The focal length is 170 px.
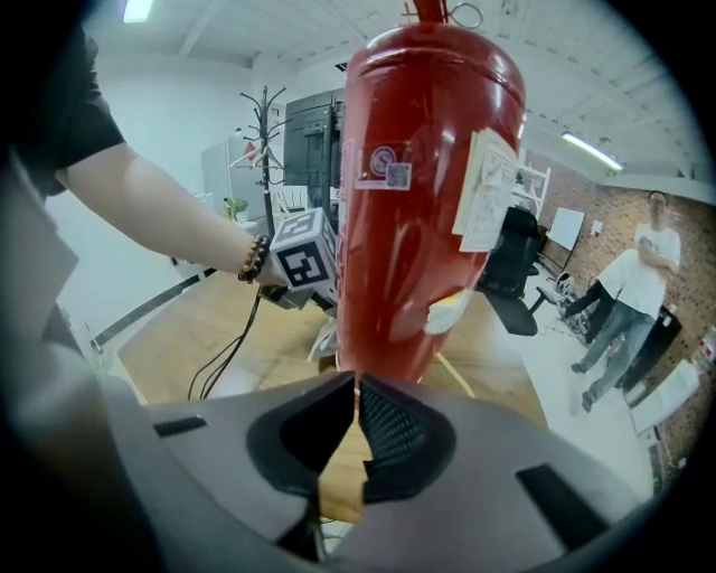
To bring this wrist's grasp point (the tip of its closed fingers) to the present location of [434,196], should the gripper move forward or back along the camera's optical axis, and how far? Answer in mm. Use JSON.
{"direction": "back", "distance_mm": 37}

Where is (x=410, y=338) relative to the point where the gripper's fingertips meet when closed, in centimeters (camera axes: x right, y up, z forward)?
(4.7, 1.2, 1.3)

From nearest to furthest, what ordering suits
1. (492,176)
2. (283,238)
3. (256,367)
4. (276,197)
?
1. (492,176)
2. (283,238)
3. (256,367)
4. (276,197)

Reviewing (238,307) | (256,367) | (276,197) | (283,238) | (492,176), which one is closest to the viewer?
(492,176)

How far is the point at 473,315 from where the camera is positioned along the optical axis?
0.43 meters

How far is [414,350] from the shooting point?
5.01 inches

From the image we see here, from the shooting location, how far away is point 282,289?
25.4 centimetres

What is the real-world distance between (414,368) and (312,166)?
4.327 feet

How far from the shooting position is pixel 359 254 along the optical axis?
0.344 feet

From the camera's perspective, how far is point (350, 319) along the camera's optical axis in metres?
0.14

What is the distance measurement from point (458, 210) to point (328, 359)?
0.31 m

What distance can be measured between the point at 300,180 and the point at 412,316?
1368mm

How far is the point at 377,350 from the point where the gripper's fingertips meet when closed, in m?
0.04

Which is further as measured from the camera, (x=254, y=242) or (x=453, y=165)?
(x=254, y=242)

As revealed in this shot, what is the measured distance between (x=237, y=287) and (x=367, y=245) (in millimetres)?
537

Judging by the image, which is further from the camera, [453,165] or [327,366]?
[327,366]

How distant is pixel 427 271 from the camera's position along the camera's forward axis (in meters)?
0.09

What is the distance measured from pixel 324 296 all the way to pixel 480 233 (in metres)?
0.20

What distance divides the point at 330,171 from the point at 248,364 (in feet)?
3.46

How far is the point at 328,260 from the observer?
0.20 m

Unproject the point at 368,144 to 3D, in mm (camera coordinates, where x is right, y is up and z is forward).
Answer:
(6, 71, 72)

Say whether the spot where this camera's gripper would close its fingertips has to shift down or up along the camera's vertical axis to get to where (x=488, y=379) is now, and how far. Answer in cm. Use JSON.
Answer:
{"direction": "down", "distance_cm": 14.1}

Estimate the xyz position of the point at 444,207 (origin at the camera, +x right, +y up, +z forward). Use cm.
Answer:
(4.2, 3.6, 7.1)

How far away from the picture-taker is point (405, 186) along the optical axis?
0.07 metres

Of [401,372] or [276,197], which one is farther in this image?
[276,197]

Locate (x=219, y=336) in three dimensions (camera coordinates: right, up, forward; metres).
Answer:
(-0.307, -0.118, 0.310)

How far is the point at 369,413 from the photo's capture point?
0.286 feet
